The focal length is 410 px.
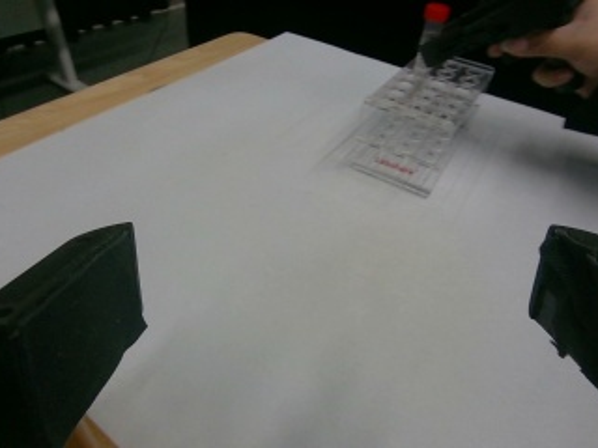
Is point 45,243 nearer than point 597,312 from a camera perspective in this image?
No

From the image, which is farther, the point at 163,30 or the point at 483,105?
the point at 163,30

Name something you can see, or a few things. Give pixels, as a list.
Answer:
- clear rack (419, 127)

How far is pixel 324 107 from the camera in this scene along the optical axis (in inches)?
18.92

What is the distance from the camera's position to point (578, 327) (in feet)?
0.244

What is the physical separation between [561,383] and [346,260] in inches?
6.11

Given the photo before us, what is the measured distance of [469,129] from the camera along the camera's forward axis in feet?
1.553

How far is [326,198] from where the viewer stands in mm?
359

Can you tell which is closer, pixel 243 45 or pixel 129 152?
pixel 129 152

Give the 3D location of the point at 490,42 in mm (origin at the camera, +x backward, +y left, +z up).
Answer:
(-353, -167, 159)

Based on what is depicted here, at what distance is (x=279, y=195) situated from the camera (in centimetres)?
35.6

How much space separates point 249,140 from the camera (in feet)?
1.364

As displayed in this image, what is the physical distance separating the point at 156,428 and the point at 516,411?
200 mm

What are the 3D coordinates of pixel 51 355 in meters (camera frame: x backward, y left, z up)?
(-0.063, 0.039, -0.021)

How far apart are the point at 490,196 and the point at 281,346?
251 mm

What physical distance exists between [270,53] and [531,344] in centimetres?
49.7

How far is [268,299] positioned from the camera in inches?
10.82

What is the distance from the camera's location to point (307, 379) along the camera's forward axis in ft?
0.773
